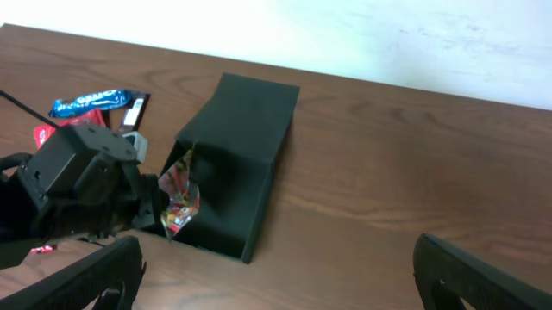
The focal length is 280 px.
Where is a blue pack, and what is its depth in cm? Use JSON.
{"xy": [109, 99], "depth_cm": 65.7}
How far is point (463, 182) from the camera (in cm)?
56.7
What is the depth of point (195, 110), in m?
0.670
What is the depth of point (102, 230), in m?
0.319
